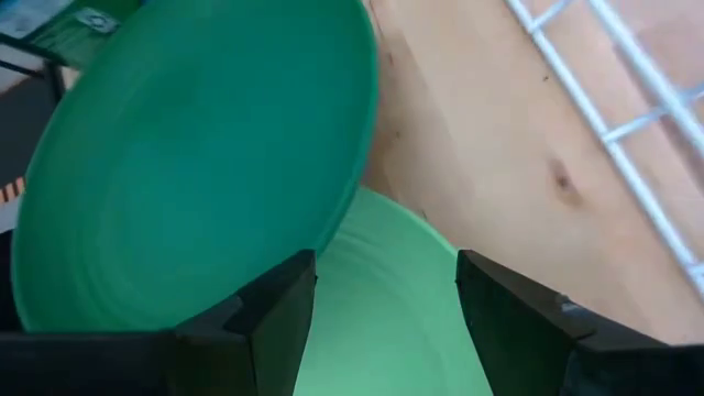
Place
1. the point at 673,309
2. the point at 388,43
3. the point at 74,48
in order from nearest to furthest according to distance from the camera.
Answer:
the point at 673,309 < the point at 388,43 < the point at 74,48

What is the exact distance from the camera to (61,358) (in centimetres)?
3.4

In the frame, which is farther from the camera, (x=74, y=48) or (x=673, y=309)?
(x=74, y=48)

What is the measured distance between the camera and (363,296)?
0.185m

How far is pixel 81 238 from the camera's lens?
0.213 metres

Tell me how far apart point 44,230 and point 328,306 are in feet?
0.578

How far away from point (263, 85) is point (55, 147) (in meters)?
0.144

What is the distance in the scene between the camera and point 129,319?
0.191 meters

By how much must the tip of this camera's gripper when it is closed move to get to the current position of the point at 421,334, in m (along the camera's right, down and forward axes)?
(0.023, 0.048, 0.063)

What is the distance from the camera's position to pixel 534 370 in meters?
0.067

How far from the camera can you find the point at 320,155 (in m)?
0.172

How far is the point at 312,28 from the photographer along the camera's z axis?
18.0 cm

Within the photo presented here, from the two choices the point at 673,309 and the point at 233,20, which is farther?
the point at 233,20

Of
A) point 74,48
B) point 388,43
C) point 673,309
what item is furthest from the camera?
point 74,48

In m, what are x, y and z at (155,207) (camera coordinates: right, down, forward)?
(-0.122, 0.005, 0.215)

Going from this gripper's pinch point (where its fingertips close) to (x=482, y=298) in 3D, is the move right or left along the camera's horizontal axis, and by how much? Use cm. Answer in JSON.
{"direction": "right", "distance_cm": 2.1}

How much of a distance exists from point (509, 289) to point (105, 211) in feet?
0.787

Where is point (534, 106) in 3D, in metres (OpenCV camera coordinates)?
(0.089, -0.046, 0.174)

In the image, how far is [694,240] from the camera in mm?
151

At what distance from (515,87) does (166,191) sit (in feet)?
0.677

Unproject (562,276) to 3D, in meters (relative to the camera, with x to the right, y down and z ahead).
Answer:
(0.099, 0.037, 0.167)

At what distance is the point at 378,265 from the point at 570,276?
3.58 inches

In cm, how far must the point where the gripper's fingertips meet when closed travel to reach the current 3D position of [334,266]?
8.6

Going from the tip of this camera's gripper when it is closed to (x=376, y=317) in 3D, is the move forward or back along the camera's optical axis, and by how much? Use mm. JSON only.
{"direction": "forward", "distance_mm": 72}

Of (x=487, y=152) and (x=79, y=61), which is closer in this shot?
(x=487, y=152)

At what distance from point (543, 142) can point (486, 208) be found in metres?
0.042

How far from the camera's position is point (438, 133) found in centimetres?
18.8
